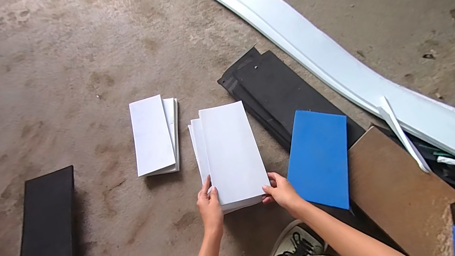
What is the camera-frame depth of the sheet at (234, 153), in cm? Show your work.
Edge pixels: (217, 106), (244, 200)
True span parallel to the image plane ≈ 27.2 cm
Span in the image = √((244 − 217)² + (200 − 106)²) = 98 px
Focal length ≈ 200 px
Depth = focal length × true span ÷ span in the image = 200 × 27.2 ÷ 98 = 55.5 cm
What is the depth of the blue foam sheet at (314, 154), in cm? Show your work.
Edge pixels: (318, 112), (318, 204)
True span parallel to the image plane ≈ 26.5 cm
Span in the image = 204 − 112 = 92 px
Depth = focal length × true span ÷ span in the image = 200 × 26.5 ÷ 92 = 57.6 cm
